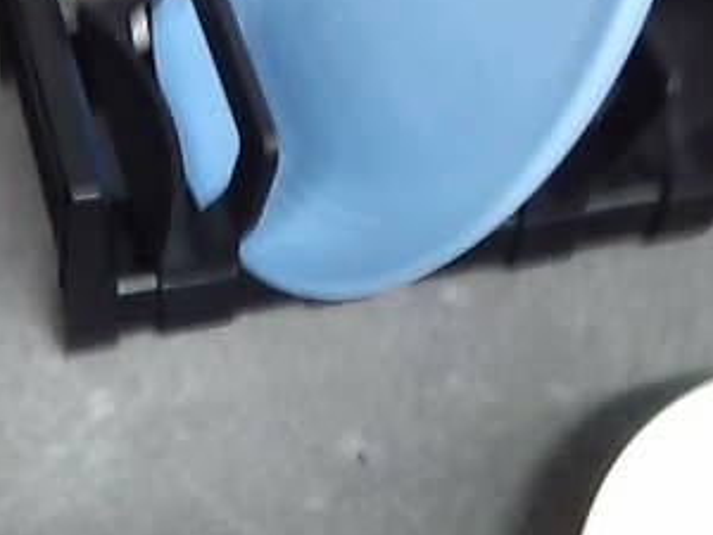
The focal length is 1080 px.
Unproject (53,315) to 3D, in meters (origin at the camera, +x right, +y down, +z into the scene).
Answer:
(-0.094, 0.015, 0.327)

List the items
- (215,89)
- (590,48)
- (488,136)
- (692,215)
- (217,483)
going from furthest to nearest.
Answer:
(692,215), (215,89), (217,483), (488,136), (590,48)

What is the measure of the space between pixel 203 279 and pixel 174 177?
3.5 centimetres

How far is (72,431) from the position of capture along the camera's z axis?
1.011 feet

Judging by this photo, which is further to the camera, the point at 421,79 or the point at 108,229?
the point at 421,79

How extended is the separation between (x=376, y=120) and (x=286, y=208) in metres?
0.037

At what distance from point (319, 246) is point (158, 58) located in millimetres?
95

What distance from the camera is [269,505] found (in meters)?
0.311

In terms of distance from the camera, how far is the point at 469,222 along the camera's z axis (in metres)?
0.256

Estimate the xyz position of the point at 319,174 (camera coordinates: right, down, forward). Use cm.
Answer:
(-1.1, -2.8, 33.1)

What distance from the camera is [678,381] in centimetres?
37.0

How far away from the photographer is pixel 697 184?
1.259ft

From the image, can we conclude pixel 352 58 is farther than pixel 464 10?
Yes

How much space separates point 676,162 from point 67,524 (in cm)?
23.5

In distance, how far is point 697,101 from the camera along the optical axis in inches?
15.96

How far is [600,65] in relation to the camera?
0.229 metres

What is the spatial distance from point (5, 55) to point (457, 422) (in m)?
0.195

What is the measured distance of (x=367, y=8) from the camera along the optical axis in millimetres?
327

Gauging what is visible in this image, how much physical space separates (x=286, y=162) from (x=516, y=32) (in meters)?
0.097

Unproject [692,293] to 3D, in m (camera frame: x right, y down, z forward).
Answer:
(0.116, 0.010, 0.391)

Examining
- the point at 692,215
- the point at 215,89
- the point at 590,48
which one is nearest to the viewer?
the point at 590,48

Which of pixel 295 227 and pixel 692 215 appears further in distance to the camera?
pixel 692 215

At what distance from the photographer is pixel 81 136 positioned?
0.879ft
